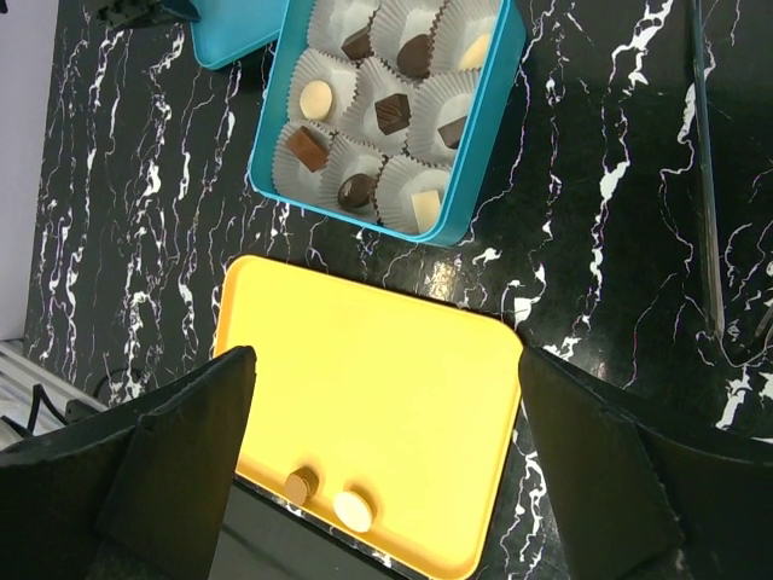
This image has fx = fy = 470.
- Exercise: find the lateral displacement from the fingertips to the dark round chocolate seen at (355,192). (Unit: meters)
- left 0.03 m
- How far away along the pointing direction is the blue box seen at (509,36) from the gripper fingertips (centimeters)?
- around 26 cm
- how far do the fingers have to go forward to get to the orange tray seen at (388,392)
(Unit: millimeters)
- around 119 mm
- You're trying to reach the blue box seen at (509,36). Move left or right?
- right
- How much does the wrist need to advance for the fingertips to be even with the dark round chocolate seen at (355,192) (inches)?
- around 10 in
